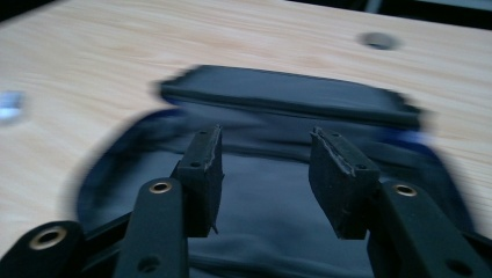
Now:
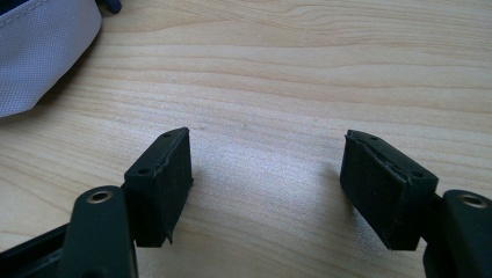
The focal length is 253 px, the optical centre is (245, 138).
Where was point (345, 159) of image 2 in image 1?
on the gripper
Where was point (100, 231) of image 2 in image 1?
on the gripper
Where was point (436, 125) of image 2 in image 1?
out of view
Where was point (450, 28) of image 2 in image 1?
out of view
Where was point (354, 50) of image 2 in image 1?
out of view
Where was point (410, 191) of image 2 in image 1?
on the gripper
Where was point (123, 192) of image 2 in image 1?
on the gripper
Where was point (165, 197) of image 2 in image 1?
on the gripper
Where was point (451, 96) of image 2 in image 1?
out of view
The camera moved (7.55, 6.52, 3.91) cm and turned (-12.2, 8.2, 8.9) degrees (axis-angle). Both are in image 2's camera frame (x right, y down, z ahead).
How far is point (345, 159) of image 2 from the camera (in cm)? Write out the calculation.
Same point in image 1: it moves with the camera, so can't triangulate
Depth ~ 8.8 cm
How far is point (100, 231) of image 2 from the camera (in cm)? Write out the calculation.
Same point in image 1: it moves with the camera, so can't triangulate
Depth ~ 5.1 cm
